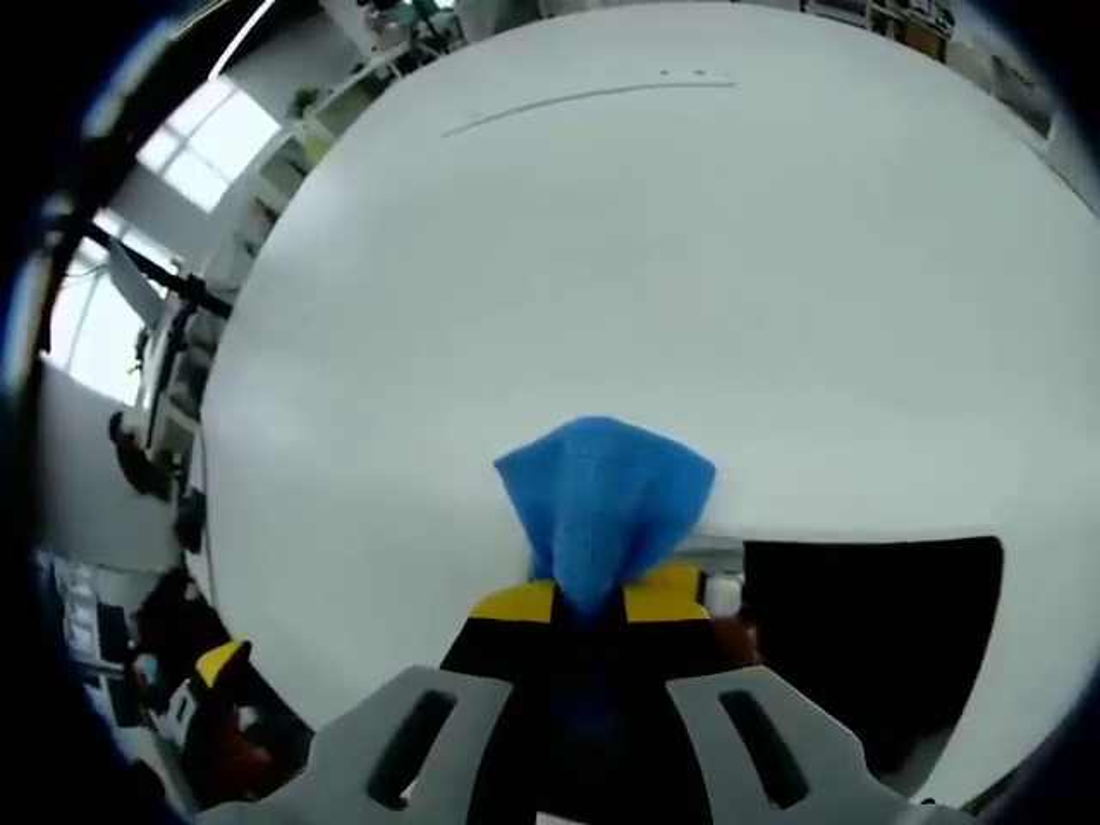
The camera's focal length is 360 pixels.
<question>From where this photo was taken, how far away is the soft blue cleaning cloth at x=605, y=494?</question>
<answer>Around 10.1cm</answer>
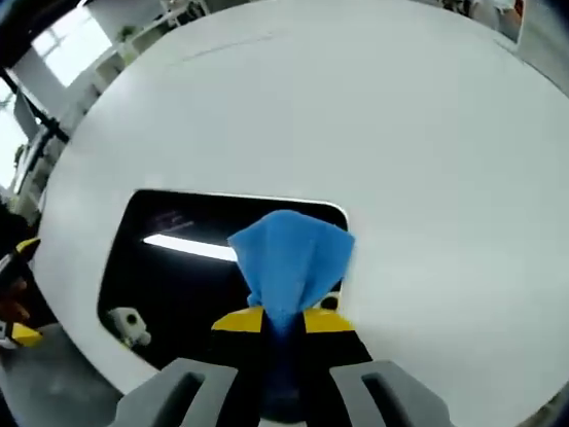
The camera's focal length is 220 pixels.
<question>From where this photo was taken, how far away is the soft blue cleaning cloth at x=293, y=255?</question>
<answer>Around 10.7cm</answer>
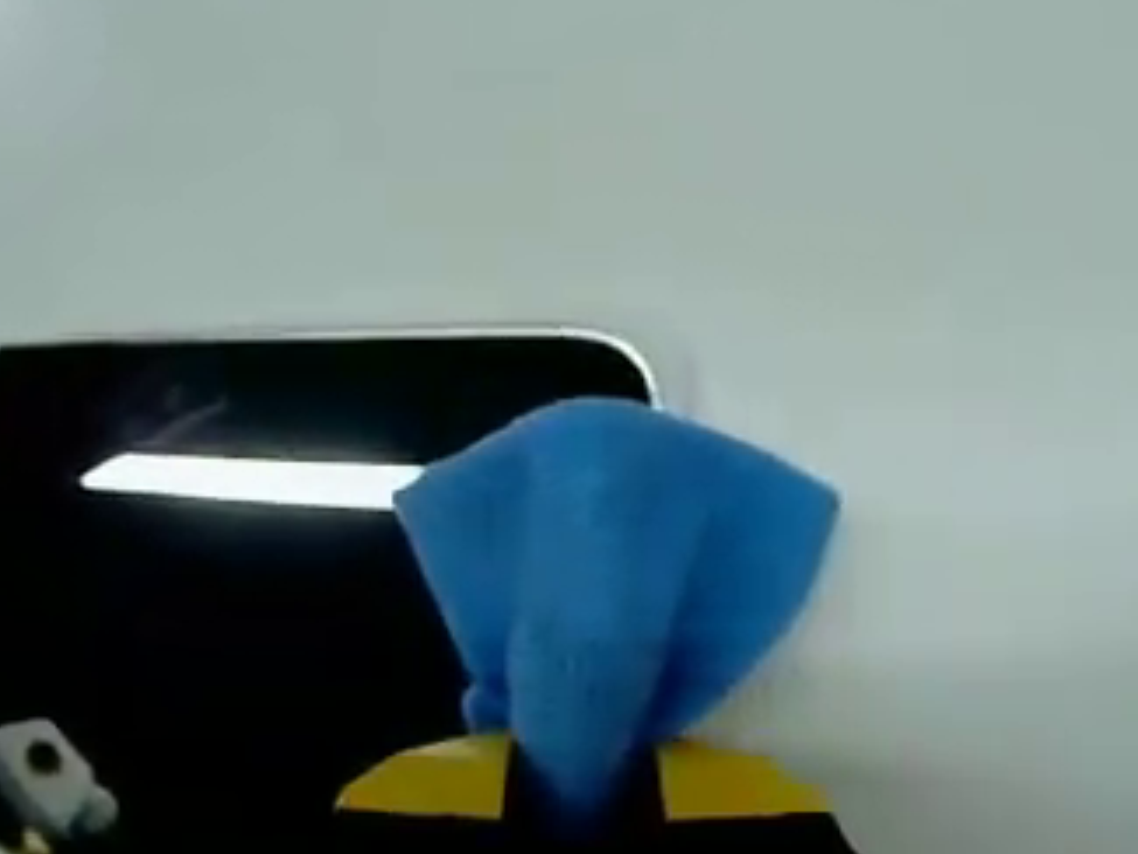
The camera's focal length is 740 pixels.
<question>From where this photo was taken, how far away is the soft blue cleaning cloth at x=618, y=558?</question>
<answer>Around 10.1cm</answer>
